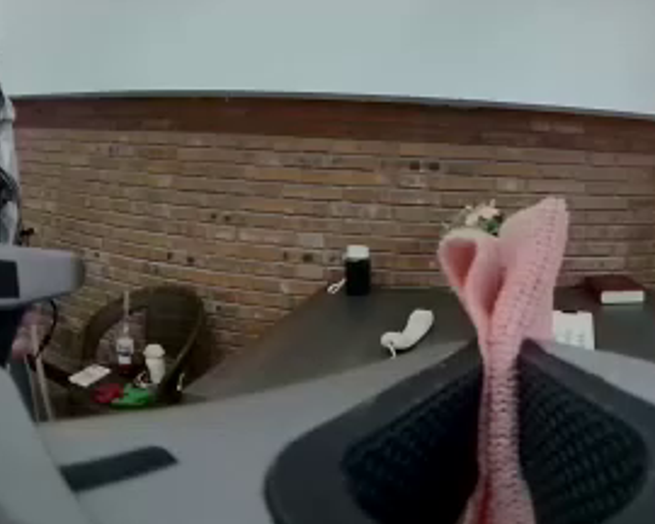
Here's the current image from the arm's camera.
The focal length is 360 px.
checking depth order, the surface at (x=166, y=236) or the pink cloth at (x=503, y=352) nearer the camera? pink cloth at (x=503, y=352)
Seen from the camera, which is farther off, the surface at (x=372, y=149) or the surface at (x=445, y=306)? surface at (x=372, y=149)
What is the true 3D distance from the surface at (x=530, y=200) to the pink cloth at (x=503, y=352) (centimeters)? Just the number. 126.8
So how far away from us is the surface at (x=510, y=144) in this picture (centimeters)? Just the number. 114.4
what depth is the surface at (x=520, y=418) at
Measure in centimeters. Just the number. 9.6
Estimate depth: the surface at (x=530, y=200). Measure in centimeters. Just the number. 115.8
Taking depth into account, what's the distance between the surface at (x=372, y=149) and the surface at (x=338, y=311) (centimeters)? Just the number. 59.1
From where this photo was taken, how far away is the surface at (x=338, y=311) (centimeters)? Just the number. 112.3
